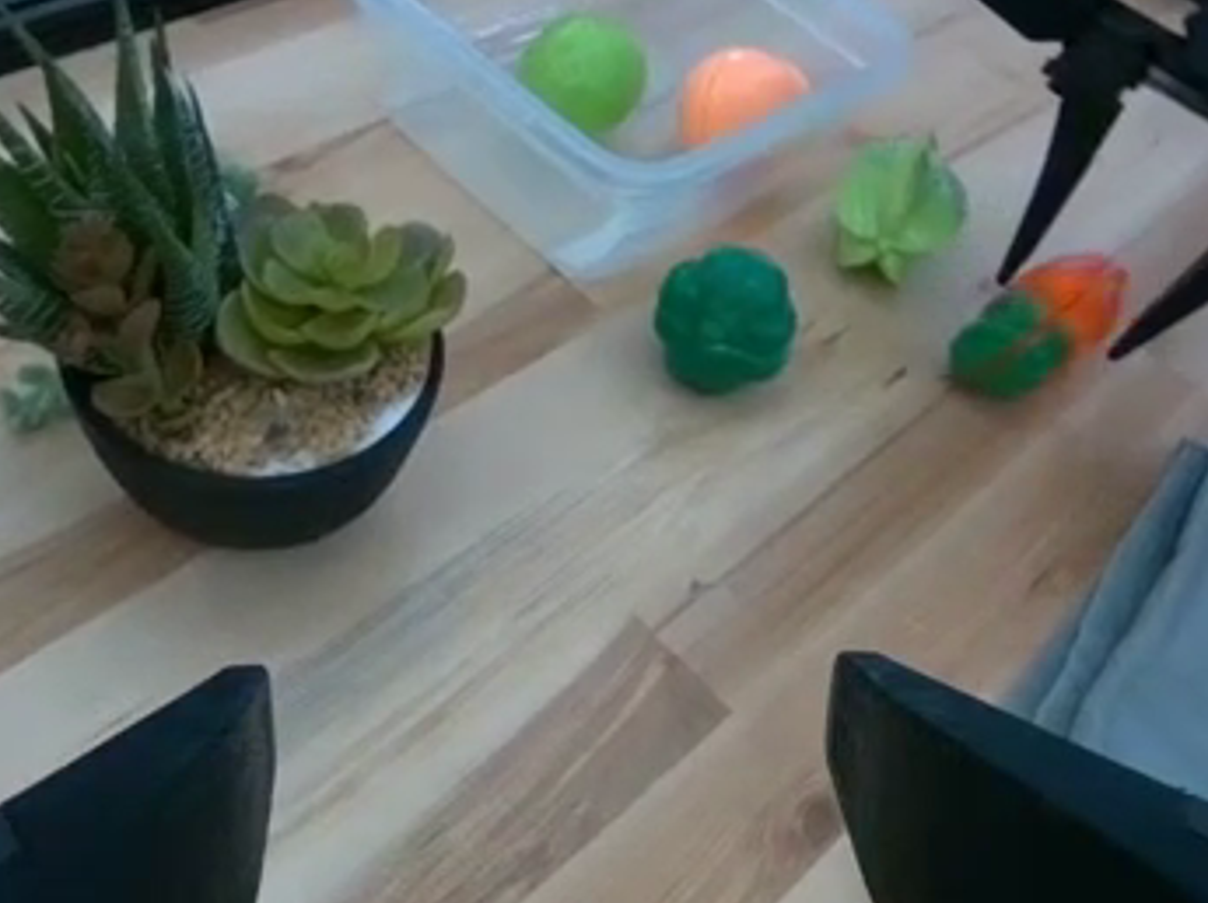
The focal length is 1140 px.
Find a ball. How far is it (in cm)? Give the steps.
Pixel: (582, 64)
Edges: (547, 27), (631, 111)
Size in pixels = √((631 - 547)² + (111 - 27)²) = 119 px
Physical size ≈ 4.6 cm
Distance = focal length · physical size / size in pixels = 1140 · 4.6 / 119 = 44.1 cm
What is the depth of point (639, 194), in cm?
36.0
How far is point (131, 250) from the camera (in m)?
0.258
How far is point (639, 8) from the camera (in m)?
0.535
